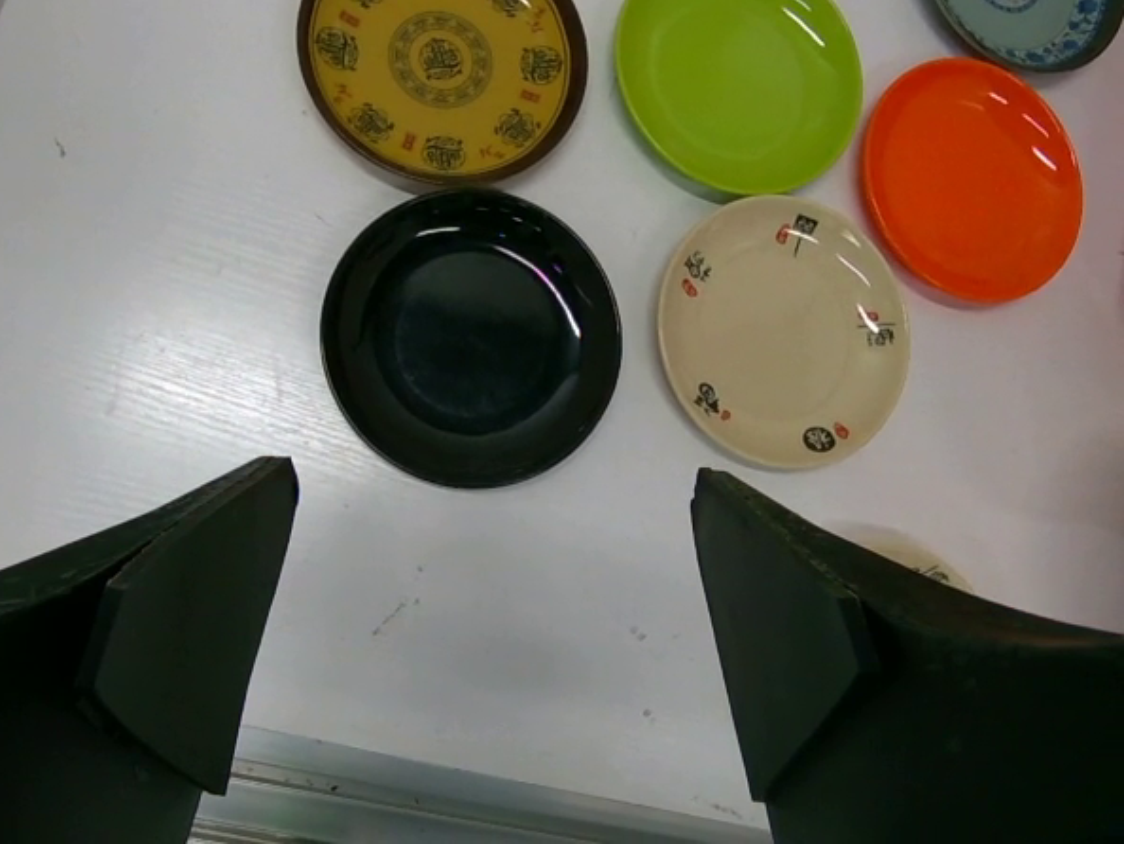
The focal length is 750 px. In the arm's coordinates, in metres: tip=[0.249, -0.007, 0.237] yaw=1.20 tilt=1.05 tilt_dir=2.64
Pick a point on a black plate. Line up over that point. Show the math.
Black plate: pixel (470, 318)
Going straight down, the gripper lands at: (411, 497)
Gap right in the picture ~ 0.027 m
Gap up in the picture ~ 0.090 m
Picture right, in the arm's axes = (cos(yaw), sin(yaw)) = (cos(1.20), sin(1.20)) = (0.362, 0.932)
Picture up, in the arm's axes = (-sin(yaw), cos(yaw)) = (-0.932, 0.362)
Move = gap right * picture right + gap up * picture up = 0.027 * (0.362, 0.932) + 0.090 * (-0.932, 0.362) = (-0.074, 0.058) m
Goal = tip + move = (0.249, -0.007) + (-0.074, 0.058) = (0.175, 0.051) m
Length of the move = sqrt((-0.074)**2 + 0.058**2) = 0.094 m
Lined up before moving (within 0.02 m)? 0.094 >= 0.02, so no
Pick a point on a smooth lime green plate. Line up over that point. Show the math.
Smooth lime green plate: pixel (738, 67)
Going straight down, the gripper lands at: (411, 497)
Gap right in the picture ~ 0.181 m
Gap up in the picture ~ 0.247 m
Picture right, in the arm's axes = (cos(yaw), sin(yaw)) = (cos(1.20), sin(1.20)) = (0.362, 0.932)
Picture up, in the arm's axes = (-sin(yaw), cos(yaw)) = (-0.932, 0.362)
Move = gap right * picture right + gap up * picture up = 0.181 * (0.362, 0.932) + 0.247 * (-0.932, 0.362) = (-0.165, 0.258) m
Goal = tip + move = (0.249, -0.007) + (-0.165, 0.258) = (0.084, 0.251) m
Length of the move = sqrt((-0.165)**2 + 0.258**2) = 0.306 m
Lined up before moving (within 0.02 m)? 0.306 >= 0.02, so no
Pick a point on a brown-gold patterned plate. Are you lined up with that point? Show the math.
Brown-gold patterned plate: pixel (439, 44)
Going straight down, the gripper lands at: (411, 497)
Gap right in the picture ~ 0.008 m
Gap up in the picture ~ 0.238 m
Picture right, in the arm's axes = (cos(yaw), sin(yaw)) = (cos(1.20), sin(1.20)) = (0.362, 0.932)
Picture up, in the arm's axes = (-sin(yaw), cos(yaw)) = (-0.932, 0.362)
Move = gap right * picture right + gap up * picture up = 0.008 * (0.362, 0.932) + 0.238 * (-0.932, 0.362) = (-0.219, 0.094) m
Goal = tip + move = (0.249, -0.007) + (-0.219, 0.094) = (0.030, 0.087) m
Length of the move = sqrt((-0.219)**2 + 0.094**2) = 0.238 m
Lined up (within 0.02 m)? 0.238 >= 0.02, so no
